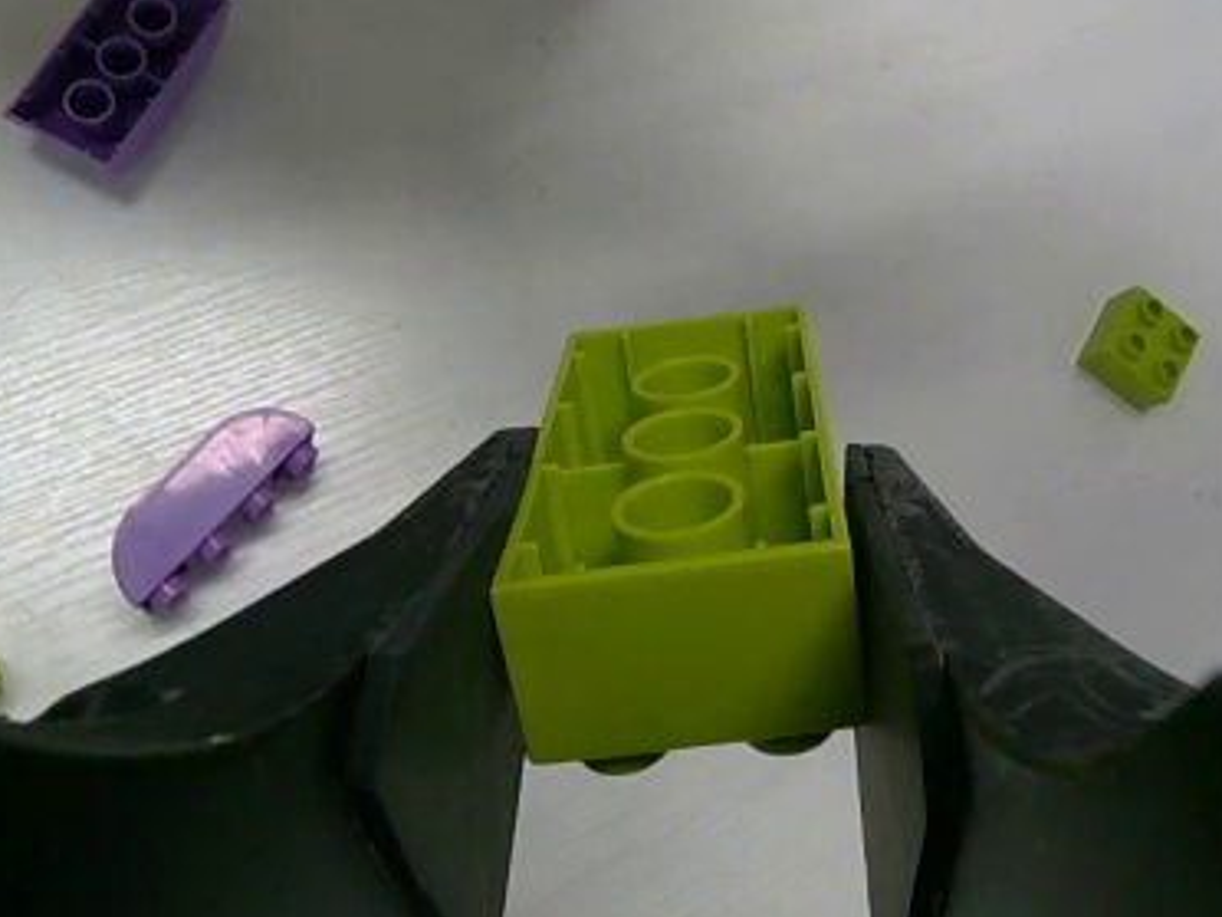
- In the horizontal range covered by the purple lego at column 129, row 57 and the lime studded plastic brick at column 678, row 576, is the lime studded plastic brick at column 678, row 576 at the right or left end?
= right
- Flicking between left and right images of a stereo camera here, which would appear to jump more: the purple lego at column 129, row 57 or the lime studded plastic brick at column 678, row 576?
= the lime studded plastic brick
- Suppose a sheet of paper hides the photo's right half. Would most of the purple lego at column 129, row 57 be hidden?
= no
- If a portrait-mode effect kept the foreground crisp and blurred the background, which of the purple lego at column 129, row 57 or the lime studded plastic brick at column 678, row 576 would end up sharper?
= the lime studded plastic brick
